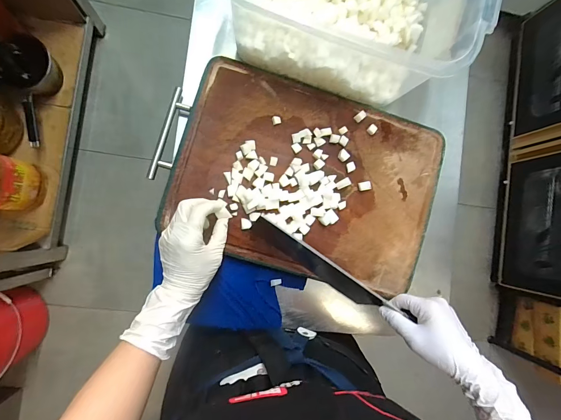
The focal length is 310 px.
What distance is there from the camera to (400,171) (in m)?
0.516

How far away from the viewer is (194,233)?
1.225 feet

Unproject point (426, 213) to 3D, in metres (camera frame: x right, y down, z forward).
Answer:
(0.240, 0.006, 0.515)

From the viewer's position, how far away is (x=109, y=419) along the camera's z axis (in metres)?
0.302

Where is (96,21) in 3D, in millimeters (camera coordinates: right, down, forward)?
(-702, -720, 1192)

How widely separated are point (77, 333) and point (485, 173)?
186.1 centimetres

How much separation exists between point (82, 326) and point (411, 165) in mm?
1358

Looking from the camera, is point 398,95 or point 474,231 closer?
point 398,95

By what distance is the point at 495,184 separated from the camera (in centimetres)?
137.1

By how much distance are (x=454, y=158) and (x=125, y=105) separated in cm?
128.2

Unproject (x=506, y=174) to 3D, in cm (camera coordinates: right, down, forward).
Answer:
(94.8, -15.1, 131.1)

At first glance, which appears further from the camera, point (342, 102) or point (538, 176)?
point (538, 176)

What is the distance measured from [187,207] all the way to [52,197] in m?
0.974

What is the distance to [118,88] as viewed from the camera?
48.84 inches

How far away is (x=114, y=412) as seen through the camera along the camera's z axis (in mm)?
307

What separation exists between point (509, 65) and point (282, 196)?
57.30 inches

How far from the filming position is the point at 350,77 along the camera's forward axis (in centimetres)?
46.8

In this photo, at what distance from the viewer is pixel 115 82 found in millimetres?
1228

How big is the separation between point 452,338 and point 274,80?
43.6 centimetres

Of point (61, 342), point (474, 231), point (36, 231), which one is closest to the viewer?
point (36, 231)

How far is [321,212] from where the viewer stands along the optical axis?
0.487m

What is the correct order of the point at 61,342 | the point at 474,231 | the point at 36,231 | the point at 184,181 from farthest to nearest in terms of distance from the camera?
1. the point at 474,231
2. the point at 61,342
3. the point at 36,231
4. the point at 184,181

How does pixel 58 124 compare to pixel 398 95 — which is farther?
pixel 58 124
